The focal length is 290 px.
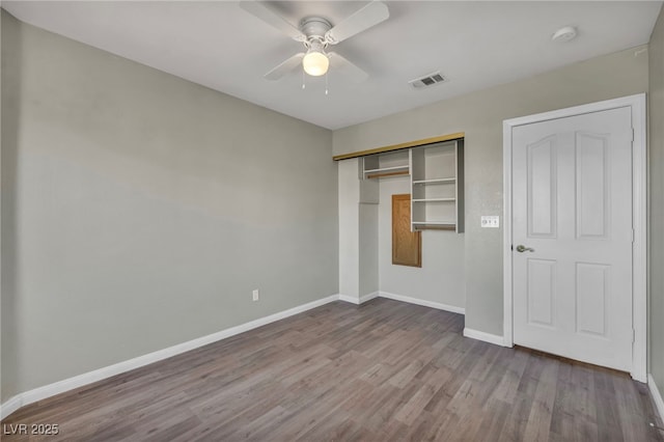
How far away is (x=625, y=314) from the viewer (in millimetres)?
2359

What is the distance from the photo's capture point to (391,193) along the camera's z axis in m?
4.51

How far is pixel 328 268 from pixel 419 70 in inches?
112

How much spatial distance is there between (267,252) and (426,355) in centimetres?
207

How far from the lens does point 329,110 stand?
3.61m

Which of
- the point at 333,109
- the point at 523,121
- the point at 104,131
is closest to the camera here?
the point at 104,131

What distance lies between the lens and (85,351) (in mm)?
2248

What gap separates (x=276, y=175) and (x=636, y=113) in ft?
11.2

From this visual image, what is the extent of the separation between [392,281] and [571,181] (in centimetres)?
264

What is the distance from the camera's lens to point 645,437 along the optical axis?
1.71 meters

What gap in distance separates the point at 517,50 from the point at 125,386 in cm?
407

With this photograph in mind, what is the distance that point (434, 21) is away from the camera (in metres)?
1.98

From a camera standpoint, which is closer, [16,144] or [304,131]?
[16,144]

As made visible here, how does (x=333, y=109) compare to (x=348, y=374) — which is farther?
(x=333, y=109)

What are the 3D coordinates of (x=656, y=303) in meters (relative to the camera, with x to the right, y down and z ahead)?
(2.34, 0.60, 2.09)

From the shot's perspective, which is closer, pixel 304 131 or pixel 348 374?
pixel 348 374

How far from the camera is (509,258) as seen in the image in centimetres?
288

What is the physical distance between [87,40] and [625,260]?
15.0 ft

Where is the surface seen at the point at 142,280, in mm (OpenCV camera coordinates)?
(-1663, 524, 2543)

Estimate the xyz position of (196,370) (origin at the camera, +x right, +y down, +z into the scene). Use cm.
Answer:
(-116, 129, 249)

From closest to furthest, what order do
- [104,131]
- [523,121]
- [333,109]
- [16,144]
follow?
[16,144] < [104,131] < [523,121] < [333,109]

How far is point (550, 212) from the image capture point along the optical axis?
268cm

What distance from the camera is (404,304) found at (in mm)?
4262
